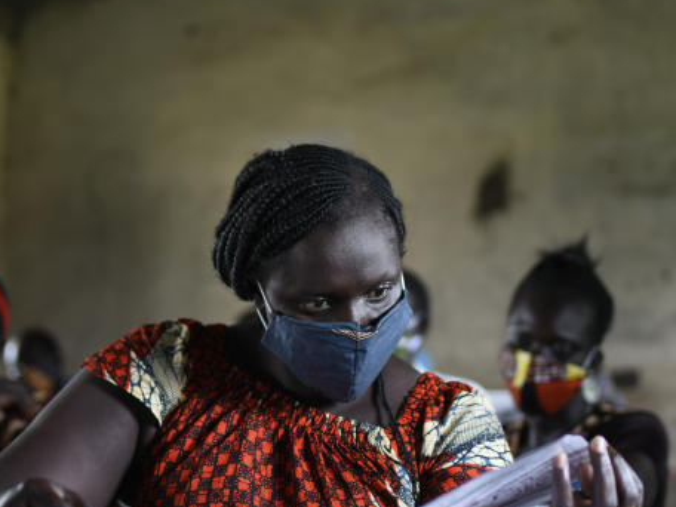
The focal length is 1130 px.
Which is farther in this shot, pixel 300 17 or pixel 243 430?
pixel 300 17

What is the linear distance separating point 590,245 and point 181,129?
288 centimetres

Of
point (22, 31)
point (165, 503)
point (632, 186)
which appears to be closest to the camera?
point (165, 503)

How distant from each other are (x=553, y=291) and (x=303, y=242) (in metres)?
1.56

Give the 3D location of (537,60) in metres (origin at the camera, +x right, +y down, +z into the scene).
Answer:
(1.26, -1.22, 7.16)

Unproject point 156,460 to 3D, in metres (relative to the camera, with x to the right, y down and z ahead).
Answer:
(-0.23, 0.26, 1.42)

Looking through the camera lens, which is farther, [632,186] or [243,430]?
[632,186]

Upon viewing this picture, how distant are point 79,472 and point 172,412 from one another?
154 mm

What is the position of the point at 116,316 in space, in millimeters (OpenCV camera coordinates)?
(-1505, 430, 7637)

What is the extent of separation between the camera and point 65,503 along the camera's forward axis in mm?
952

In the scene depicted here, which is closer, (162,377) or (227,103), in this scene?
(162,377)

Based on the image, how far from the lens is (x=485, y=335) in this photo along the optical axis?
6.95m

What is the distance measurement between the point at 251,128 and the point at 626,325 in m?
2.77

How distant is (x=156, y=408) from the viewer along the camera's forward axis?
56.1 inches

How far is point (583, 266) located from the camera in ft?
9.91

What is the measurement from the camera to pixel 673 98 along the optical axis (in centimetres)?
689

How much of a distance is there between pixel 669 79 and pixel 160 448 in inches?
239

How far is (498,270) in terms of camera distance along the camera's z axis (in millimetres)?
6996

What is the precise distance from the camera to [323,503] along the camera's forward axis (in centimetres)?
138

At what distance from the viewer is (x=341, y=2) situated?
24.9 ft

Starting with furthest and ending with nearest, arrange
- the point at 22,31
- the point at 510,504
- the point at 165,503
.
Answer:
1. the point at 22,31
2. the point at 165,503
3. the point at 510,504

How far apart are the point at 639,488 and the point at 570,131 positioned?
6.09 meters

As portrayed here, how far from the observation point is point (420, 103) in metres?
7.31
